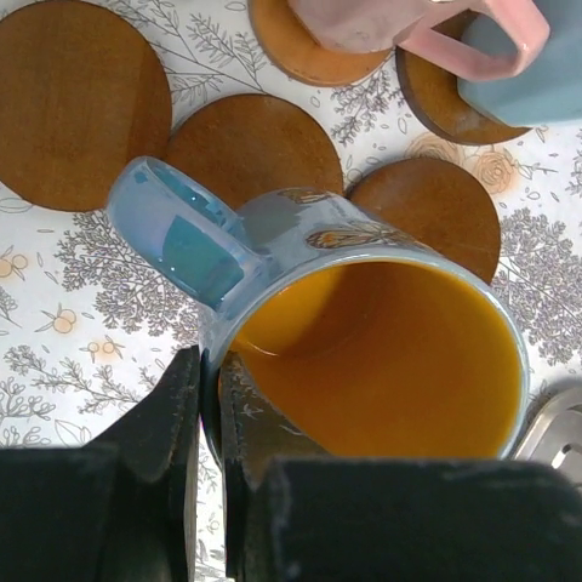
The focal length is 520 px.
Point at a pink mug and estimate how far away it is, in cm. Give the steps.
Pixel: (353, 24)
Endpoints: (318, 40), (546, 40)
Apparent span = 546 - 318 = 228 px
Real span ≈ 10.2 cm
Distance from the camera = focal length · real span / apparent span = 520 · 10.2 / 228 = 23.3 cm
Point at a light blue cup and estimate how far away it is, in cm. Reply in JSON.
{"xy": [232, 255], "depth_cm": 12.8}
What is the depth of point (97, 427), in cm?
32.4
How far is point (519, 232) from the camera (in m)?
0.337
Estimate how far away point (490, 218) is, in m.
0.321
